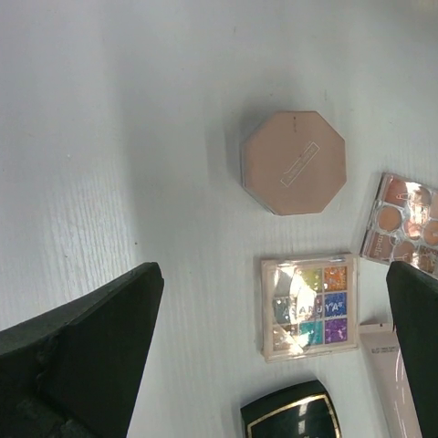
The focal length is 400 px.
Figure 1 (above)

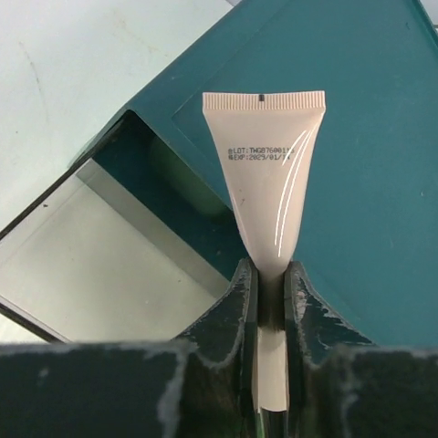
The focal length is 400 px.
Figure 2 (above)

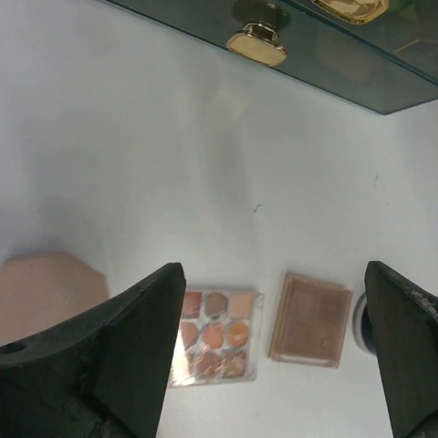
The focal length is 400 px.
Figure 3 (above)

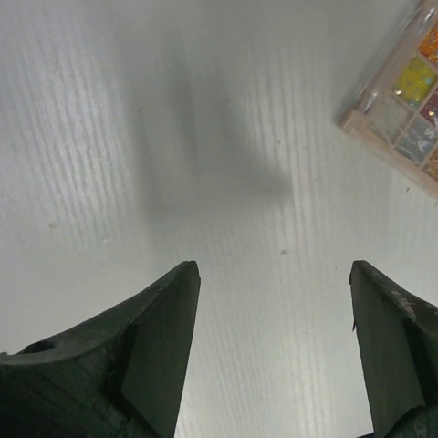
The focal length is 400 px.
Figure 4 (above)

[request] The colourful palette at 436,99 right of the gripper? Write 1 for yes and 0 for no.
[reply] 1
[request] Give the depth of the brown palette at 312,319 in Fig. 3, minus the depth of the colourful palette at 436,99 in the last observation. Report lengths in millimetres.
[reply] 150 mm
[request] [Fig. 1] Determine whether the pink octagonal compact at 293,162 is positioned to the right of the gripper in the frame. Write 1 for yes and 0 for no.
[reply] 1
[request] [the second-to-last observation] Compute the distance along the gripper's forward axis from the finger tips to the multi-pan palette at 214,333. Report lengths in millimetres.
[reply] 35 mm
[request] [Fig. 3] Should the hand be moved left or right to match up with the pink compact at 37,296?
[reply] left
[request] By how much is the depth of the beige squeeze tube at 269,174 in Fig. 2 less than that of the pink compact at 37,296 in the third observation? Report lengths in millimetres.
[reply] 77 mm
